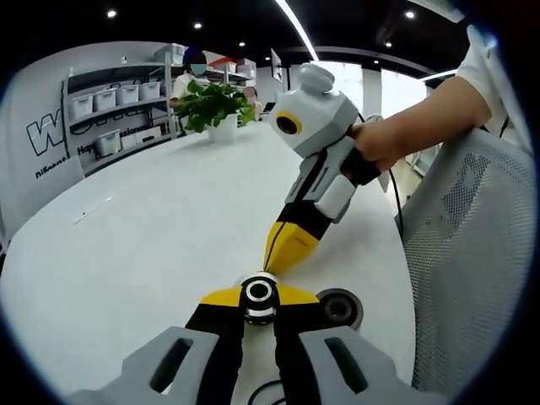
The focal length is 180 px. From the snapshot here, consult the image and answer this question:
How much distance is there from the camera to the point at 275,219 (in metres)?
0.233

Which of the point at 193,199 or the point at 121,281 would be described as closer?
the point at 121,281

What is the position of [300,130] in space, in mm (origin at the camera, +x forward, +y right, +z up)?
(152, 32, 70)

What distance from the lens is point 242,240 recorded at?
200mm

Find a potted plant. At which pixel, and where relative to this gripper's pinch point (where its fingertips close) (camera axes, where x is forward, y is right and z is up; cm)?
(212, 105), offset (51.7, -22.8, 47.2)

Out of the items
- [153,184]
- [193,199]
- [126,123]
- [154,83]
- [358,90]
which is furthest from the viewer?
[358,90]

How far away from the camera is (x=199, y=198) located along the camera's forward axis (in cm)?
29.1

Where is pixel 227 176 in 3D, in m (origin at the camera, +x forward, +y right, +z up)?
(0.375, -0.084, 0.063)

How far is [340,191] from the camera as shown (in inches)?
4.84

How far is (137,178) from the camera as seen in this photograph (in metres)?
0.428

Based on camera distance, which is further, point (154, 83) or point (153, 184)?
point (154, 83)

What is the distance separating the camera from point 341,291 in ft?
0.388

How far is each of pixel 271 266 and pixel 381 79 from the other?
6.208 metres

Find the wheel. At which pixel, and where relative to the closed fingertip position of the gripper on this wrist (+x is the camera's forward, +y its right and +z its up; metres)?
[260,293], offset (0.008, -0.008, -0.007)

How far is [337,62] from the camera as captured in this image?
3.755 metres

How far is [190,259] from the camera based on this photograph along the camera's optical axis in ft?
0.570

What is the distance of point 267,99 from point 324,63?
7.322 ft

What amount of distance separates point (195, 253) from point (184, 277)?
0.034 meters

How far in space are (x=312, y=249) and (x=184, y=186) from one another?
0.302m
